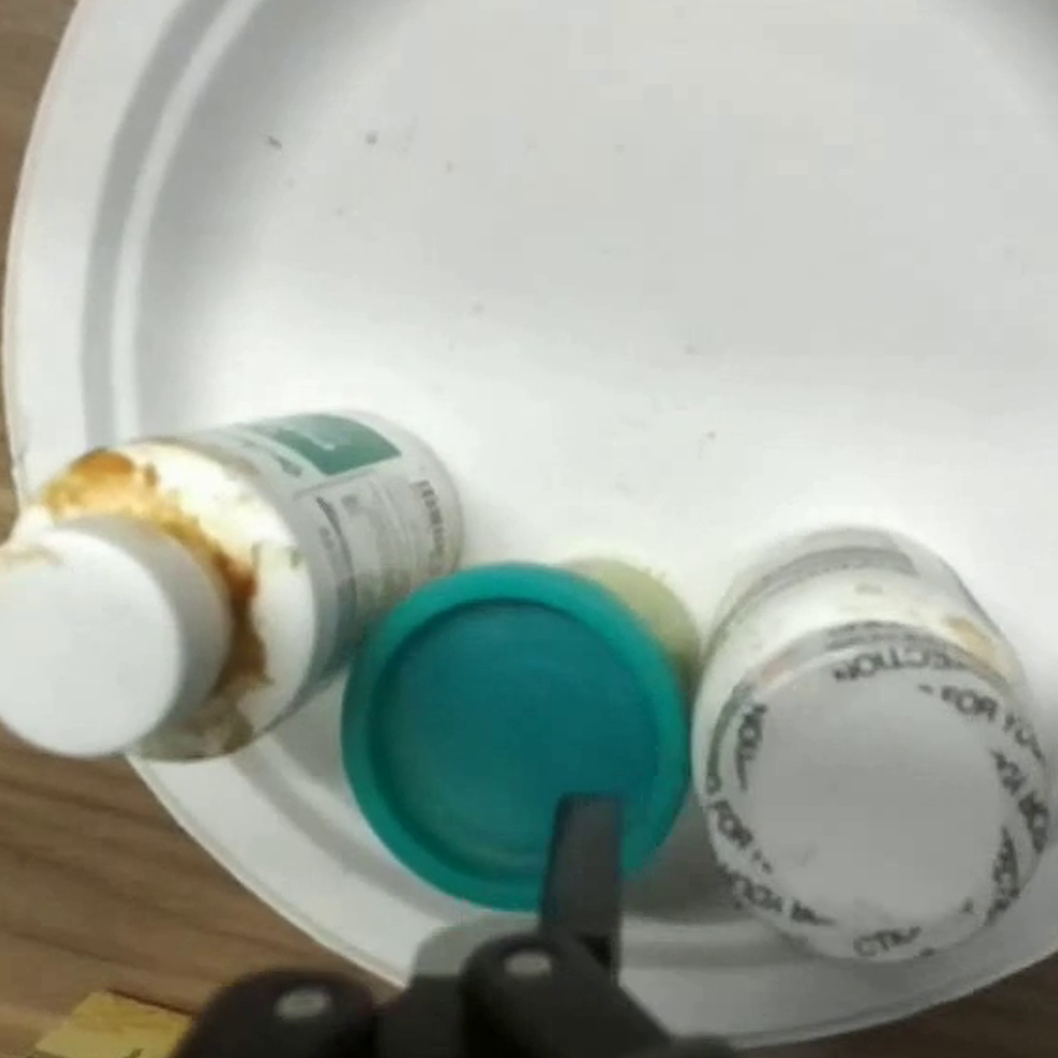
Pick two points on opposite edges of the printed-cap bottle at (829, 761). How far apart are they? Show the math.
True span: about 3.9 cm
Edge pixels: (698, 799), (1023, 705)
Apparent span = sqrt((1023 - 698)^2 + (799 - 705)^2) = 338 px
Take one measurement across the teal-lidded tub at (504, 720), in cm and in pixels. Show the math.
True span: about 5.1 cm
Edge pixels: (352, 788), (680, 679)
Apparent span = sqrt((680 - 352)^2 + (788 - 679)^2) = 346 px
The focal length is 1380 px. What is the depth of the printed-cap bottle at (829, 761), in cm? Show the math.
Distance from the camera = focal length * true span / apparent span = 1380 * 3.9 / 338 = 15.9 cm
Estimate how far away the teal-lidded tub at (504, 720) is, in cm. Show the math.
Distance from the camera = focal length * true span / apparent span = 1380 * 5.1 / 346 = 20.3 cm
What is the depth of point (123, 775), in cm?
26.6
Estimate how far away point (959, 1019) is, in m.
0.258
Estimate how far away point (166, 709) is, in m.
0.156
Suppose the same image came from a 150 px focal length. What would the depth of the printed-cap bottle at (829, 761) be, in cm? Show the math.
Distance from the camera = focal length * true span / apparent span = 150 * 3.9 / 338 = 1.7 cm
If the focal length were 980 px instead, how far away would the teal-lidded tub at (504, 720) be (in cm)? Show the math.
Distance from the camera = focal length * true span / apparent span = 980 * 5.1 / 346 = 14.4 cm
